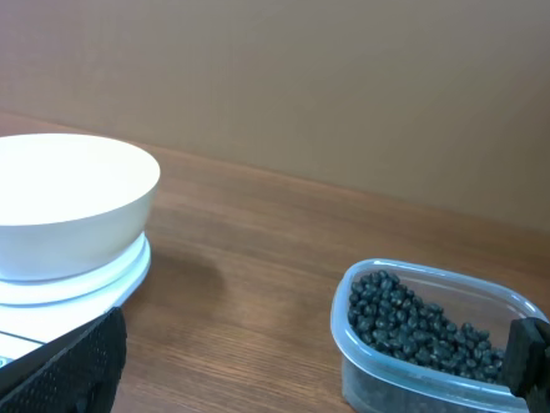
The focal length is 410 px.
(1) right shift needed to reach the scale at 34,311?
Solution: no
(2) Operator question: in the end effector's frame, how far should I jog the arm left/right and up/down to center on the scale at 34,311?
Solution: left by 21.1 cm, down by 13.2 cm
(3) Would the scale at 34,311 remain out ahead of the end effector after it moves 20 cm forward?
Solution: no
